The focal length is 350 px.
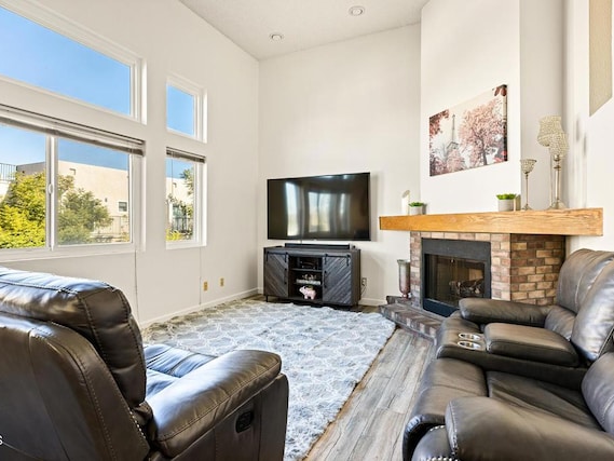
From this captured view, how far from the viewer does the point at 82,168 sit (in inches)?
125

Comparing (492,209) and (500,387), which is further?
(492,209)

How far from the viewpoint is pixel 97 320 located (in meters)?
0.85

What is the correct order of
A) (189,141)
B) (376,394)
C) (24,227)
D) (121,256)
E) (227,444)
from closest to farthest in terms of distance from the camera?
(227,444) < (376,394) < (24,227) < (121,256) < (189,141)

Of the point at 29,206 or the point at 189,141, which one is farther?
the point at 189,141

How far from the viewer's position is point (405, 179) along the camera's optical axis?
14.9 feet

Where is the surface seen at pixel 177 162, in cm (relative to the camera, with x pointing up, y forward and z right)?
(81, 417, -155)

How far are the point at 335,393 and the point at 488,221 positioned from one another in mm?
1834

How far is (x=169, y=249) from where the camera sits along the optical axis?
394 cm

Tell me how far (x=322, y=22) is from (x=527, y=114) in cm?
279

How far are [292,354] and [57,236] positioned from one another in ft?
7.36

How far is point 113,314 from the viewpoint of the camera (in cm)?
87

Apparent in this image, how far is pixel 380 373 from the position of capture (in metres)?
2.59

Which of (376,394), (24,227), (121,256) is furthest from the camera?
(121,256)

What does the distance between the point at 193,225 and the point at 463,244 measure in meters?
3.13

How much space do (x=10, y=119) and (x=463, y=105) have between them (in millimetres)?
3881

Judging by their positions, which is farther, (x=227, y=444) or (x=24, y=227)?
(x=24, y=227)

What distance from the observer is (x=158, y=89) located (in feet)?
12.4

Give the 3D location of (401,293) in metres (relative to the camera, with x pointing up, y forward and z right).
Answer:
(-0.78, 4.37, 1.18)

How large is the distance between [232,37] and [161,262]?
318cm

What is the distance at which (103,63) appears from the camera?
334cm

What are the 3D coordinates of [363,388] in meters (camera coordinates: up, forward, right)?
(-1.06, 2.36, 0.38)

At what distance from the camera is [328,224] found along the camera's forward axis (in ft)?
16.0
